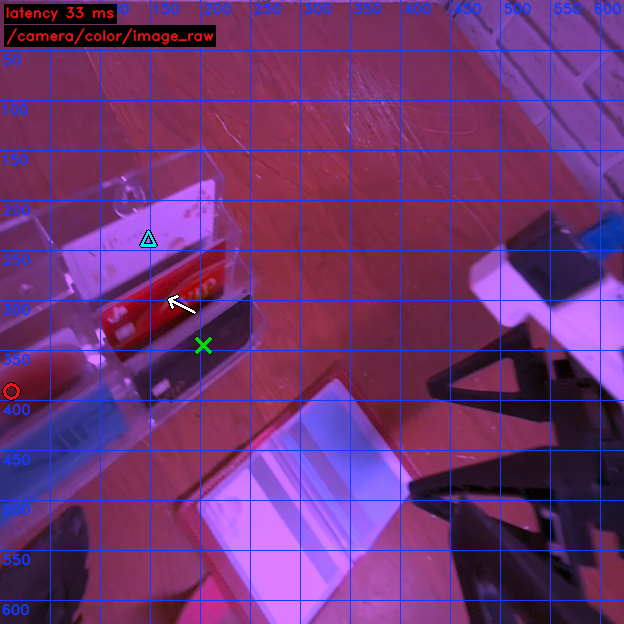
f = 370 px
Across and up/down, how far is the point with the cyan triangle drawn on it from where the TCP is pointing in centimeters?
Slide 6.6 cm to the left and 3.0 cm up.
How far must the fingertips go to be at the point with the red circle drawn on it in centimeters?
15.2 cm, roughly.
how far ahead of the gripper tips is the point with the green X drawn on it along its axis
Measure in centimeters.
The point with the green X drawn on it: 14.4 cm.
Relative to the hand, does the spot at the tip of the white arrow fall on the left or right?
My answer: left.
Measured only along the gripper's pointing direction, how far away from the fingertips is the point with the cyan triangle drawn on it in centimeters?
14.1 cm forward.
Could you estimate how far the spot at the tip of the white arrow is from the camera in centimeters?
About 22.6 cm.
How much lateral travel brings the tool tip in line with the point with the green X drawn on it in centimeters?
Approximately 4.1 cm to the left.
